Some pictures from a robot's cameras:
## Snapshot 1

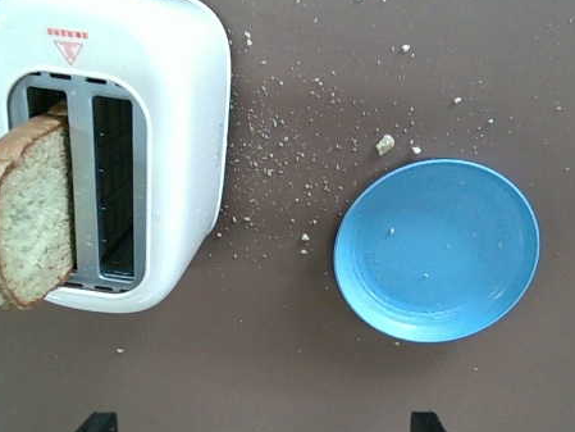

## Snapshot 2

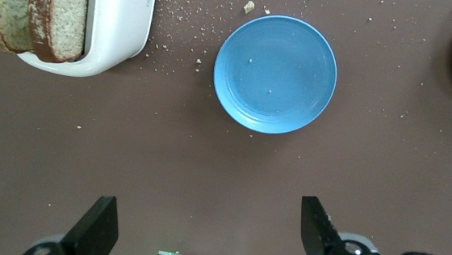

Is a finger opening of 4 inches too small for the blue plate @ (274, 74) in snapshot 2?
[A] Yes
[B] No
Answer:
A
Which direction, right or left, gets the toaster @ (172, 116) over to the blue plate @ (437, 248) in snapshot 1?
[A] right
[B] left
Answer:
A
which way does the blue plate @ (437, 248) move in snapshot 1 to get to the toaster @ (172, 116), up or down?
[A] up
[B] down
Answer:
A
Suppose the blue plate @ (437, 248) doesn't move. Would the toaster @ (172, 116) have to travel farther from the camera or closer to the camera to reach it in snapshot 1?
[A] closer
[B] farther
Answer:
B
